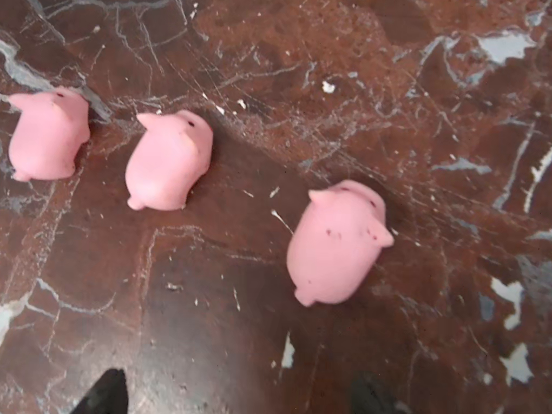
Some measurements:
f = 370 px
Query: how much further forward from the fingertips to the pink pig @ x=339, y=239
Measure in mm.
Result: 48
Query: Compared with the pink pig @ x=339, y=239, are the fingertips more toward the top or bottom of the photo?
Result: bottom
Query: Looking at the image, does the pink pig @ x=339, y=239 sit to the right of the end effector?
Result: yes
